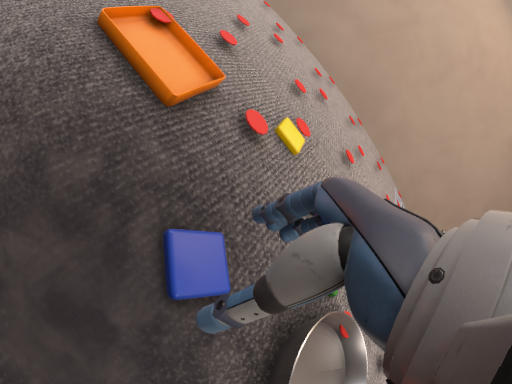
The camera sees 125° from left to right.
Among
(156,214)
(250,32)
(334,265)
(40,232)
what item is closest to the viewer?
(334,265)

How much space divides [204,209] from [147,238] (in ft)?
0.27

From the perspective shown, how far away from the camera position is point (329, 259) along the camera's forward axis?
74 millimetres

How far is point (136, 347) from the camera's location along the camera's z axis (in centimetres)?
15.6

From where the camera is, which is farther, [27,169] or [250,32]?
[250,32]

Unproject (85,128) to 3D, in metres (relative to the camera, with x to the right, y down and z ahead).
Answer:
(-0.181, -0.067, 0.195)

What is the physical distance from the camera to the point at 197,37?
41.0 centimetres

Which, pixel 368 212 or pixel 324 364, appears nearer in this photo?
pixel 368 212

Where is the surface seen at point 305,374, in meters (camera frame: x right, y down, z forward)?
(0.073, 0.269, 0.266)

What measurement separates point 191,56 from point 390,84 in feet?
4.77

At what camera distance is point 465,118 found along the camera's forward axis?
1.13 m

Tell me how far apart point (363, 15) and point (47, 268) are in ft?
5.73

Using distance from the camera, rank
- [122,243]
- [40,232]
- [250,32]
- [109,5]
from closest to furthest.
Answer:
[40,232] < [122,243] < [109,5] < [250,32]

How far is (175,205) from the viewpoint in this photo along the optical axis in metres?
0.25

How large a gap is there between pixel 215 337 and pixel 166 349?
58 mm

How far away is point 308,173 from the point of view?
0.50m

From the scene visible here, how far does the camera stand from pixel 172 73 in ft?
1.03

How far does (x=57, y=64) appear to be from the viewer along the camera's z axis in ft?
0.59

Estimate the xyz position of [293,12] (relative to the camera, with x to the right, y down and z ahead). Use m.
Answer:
(0.252, -1.209, 1.237)

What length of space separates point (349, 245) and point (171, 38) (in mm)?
444

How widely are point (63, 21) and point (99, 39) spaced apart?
0.07 m

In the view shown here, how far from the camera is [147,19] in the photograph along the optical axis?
12.46 inches

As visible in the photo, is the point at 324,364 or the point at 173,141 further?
the point at 324,364
